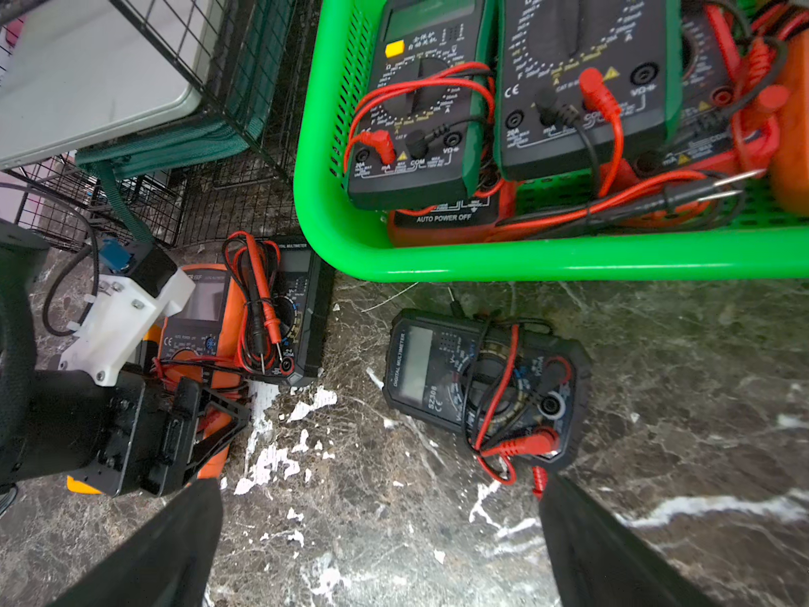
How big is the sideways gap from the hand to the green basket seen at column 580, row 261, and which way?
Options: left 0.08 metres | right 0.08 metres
right 0.08 metres
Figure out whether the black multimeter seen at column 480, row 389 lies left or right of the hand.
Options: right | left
right
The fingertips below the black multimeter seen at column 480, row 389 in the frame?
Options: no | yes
yes
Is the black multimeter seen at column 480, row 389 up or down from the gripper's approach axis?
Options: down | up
down
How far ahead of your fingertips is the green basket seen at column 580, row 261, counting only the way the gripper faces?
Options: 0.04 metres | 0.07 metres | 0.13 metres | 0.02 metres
0.07 metres
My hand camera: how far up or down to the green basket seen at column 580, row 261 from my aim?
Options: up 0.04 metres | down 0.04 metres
up 0.04 metres
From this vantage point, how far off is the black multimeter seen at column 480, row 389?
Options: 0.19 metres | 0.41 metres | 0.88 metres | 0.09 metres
0.19 metres
